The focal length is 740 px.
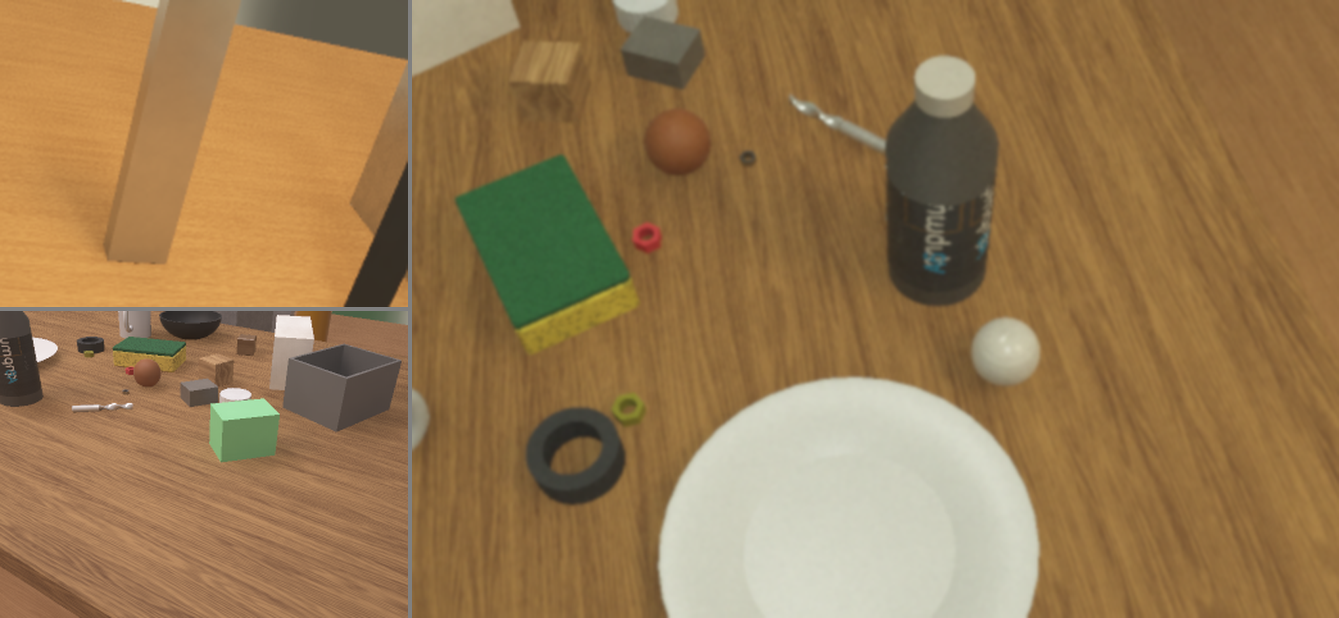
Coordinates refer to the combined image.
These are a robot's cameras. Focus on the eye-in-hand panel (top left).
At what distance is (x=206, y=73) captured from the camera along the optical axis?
2.00 metres

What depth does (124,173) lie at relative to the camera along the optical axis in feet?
6.92

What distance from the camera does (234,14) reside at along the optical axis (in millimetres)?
1936

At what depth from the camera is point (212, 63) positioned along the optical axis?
78.17 inches

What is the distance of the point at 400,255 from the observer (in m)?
2.11

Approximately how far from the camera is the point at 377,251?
2.08m
